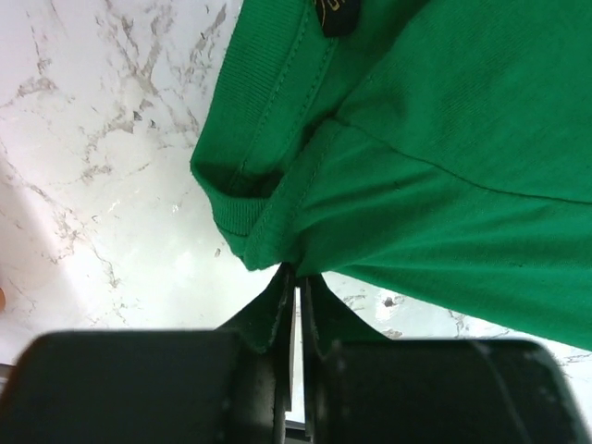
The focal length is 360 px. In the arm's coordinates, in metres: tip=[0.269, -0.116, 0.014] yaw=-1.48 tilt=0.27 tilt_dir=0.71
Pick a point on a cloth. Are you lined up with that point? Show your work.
Cloth: pixel (416, 157)
Spot straight below the gripper: (299, 258)
Error right in the image ≈ 0.036 m
Error up in the image ≈ 0.058 m
Image right, in the arm's axes = (cos(yaw), sin(yaw)) = (cos(-1.48), sin(-1.48)) = (0.091, -0.996)
Image up, in the arm's axes = (-sin(yaw), cos(yaw)) = (0.996, 0.091)
Move = error right × image right + error up × image up = 0.036 × (0.091, -0.996) + 0.058 × (0.996, 0.091) = (0.061, -0.031) m
New position = tip + move = (0.269, -0.116) + (0.061, -0.031) = (0.330, -0.147) m
Length of the move = √(0.061² + (-0.031)²) = 0.068 m
Lined up (within 0.02 m)? 0.068 ≥ 0.02, so no
